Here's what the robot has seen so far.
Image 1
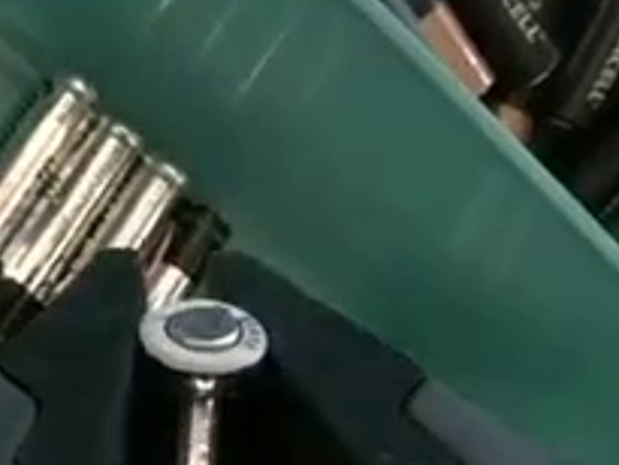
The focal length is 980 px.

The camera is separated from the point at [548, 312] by 15 cm.
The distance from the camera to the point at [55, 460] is 6 cm.
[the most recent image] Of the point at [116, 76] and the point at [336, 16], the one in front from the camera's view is the point at [336, 16].
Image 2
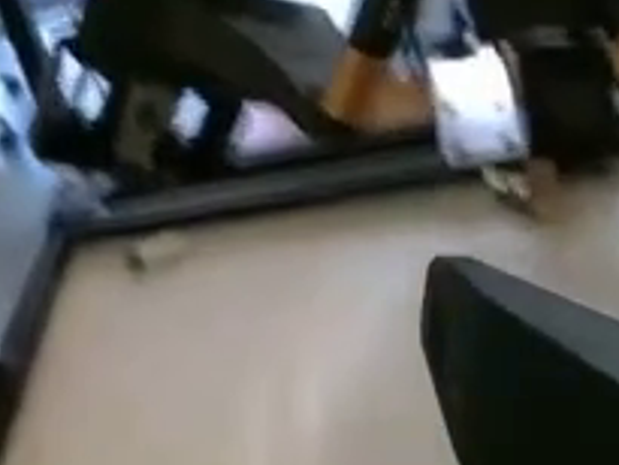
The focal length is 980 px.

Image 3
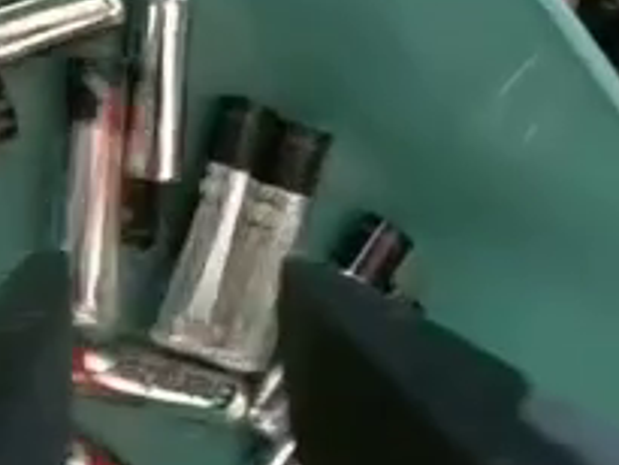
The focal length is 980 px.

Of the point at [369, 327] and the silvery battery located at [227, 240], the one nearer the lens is the point at [369, 327].
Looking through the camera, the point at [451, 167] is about 16 cm away.
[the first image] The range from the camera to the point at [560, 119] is 19 cm.
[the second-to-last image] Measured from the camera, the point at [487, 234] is 64 cm away.
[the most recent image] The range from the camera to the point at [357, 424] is 8 cm.
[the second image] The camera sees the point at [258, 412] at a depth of 56 cm.
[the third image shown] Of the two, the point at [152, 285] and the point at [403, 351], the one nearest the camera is the point at [403, 351].
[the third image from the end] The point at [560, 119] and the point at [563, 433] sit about 6 cm from each other.
